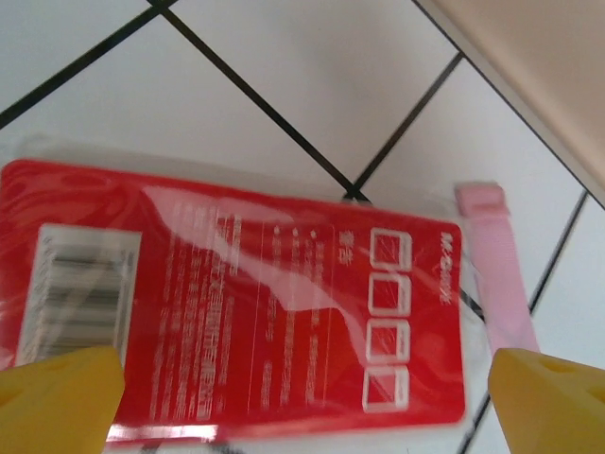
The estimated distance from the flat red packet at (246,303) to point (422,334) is 6.8 cm.
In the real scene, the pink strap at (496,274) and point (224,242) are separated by 12.2 cm, point to point.
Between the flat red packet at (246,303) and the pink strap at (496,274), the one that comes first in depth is the flat red packet.
